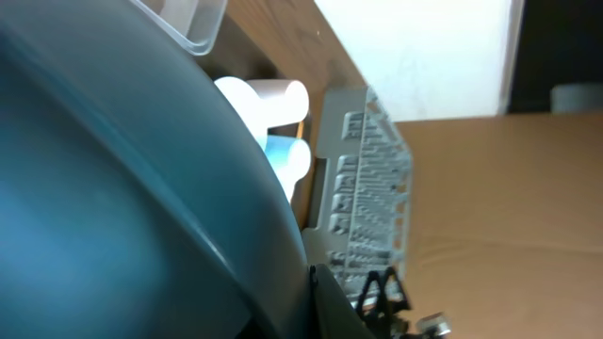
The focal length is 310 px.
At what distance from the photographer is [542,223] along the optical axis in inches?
35.21

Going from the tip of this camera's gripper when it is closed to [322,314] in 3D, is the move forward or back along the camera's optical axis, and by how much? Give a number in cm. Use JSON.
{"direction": "back", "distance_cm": 3.3}

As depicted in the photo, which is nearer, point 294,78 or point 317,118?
point 294,78

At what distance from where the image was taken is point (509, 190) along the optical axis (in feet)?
3.132

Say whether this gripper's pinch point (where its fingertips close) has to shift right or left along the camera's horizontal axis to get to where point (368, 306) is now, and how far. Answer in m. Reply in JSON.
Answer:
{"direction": "right", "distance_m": 0.114}

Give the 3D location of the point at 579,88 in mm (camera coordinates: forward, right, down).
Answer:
(842, 769, -229)

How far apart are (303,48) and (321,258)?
1.341 ft

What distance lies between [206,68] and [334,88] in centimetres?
35.5

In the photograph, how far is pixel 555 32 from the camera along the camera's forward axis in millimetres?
659

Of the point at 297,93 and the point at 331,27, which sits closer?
the point at 297,93

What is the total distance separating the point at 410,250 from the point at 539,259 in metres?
0.359

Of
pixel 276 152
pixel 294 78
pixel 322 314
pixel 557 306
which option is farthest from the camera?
pixel 557 306

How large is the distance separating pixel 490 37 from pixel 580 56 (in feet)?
0.843

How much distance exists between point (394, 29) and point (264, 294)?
2.433 feet

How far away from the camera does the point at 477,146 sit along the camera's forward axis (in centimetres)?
103.0

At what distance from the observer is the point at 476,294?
0.927m

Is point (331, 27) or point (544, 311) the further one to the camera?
point (544, 311)

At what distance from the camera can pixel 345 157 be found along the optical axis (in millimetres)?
618

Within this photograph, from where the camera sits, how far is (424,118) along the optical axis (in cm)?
111.3

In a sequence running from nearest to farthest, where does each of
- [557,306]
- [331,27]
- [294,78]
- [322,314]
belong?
[322,314], [294,78], [331,27], [557,306]

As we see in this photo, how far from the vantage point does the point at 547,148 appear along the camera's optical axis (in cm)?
93.4

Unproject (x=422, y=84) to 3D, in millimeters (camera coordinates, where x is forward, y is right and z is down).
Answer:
(888, 347, -251)

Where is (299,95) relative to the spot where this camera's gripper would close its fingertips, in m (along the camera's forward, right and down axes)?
(0.332, -0.005, -0.138)

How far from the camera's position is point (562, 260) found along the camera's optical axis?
0.854m

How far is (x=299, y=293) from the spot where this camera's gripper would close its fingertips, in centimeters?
2.6

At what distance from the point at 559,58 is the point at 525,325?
2.361ft

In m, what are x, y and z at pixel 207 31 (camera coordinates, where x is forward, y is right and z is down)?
(0.269, -0.084, -0.123)
